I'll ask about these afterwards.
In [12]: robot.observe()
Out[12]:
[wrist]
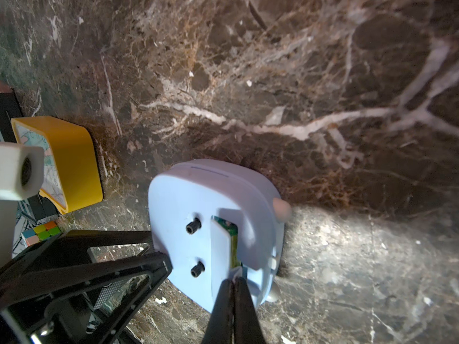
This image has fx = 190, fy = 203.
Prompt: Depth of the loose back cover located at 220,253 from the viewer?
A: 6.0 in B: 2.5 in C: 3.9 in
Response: C

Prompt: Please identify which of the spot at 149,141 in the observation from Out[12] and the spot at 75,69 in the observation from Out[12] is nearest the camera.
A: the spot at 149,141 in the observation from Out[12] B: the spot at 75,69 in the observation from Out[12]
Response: A

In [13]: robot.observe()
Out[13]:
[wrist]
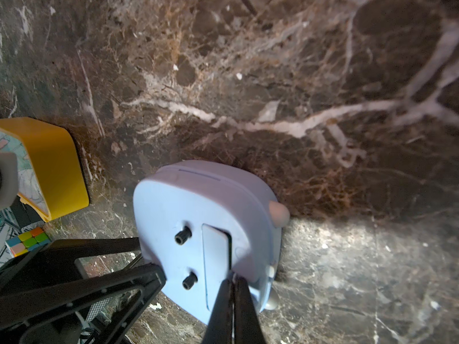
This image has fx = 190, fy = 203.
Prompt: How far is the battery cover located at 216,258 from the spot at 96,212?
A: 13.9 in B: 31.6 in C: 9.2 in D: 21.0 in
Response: C

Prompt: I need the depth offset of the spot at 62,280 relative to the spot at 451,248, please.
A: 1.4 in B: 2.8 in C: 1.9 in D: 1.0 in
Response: B

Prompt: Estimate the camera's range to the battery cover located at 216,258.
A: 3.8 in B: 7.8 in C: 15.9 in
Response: A

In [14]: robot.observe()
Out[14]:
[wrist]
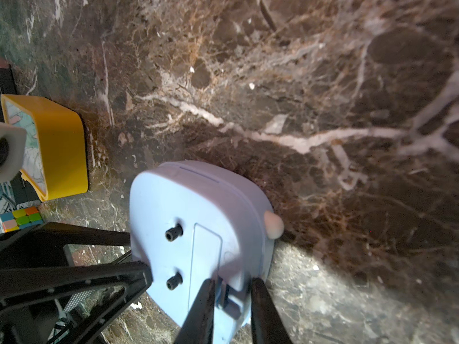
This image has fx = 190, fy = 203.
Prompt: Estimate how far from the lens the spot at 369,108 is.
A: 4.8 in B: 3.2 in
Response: B

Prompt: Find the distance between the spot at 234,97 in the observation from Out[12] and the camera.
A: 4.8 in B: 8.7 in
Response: A

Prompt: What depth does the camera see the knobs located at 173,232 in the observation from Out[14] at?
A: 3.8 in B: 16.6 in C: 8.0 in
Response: A

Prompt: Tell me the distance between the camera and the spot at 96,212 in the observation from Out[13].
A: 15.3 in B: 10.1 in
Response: B

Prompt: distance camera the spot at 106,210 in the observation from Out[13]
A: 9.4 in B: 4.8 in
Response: A

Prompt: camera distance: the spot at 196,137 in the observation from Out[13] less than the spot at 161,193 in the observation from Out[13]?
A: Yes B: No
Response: B

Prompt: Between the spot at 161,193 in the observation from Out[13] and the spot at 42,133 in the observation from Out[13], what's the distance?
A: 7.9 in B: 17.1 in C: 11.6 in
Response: A

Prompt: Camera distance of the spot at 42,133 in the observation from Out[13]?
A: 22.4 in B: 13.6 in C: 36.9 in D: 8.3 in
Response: D

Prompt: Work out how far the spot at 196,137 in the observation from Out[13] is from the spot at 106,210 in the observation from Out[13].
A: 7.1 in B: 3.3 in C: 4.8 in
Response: A

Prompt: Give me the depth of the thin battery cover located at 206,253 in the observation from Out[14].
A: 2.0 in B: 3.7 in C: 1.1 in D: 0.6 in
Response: B

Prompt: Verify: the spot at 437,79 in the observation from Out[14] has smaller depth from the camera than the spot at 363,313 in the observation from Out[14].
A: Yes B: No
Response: A

